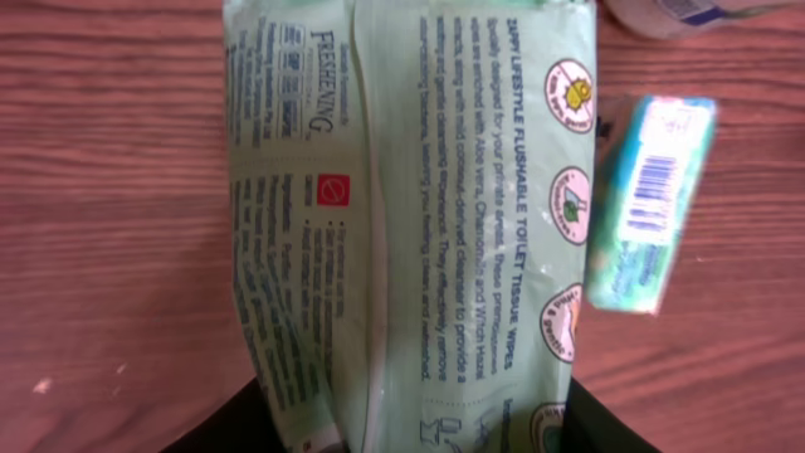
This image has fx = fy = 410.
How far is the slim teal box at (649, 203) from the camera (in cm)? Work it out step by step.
True size ≈ 7.4 cm
Edges: (640, 312), (659, 97)
Size in pixels = sqrt((659 - 640)^2 + (312 - 97)^2) = 216 px
Distance = focal length * true size / size in pixels = 410 * 7.4 / 216 = 14.0 cm
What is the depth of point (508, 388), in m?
0.07
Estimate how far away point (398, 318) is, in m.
0.07
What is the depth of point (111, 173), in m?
0.16
